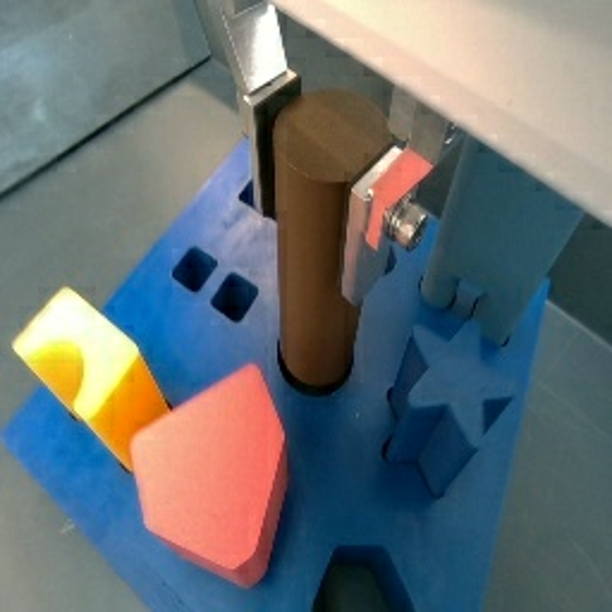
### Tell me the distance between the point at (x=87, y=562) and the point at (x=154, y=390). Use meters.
I'd say 0.102 m.

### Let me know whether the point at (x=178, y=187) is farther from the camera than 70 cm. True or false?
False.

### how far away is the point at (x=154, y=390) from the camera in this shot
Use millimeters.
173 mm or so.

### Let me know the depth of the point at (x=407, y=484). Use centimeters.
Maybe 17.8 cm.

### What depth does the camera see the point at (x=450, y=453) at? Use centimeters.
Around 15.0 cm.

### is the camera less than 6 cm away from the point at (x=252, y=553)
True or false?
False.

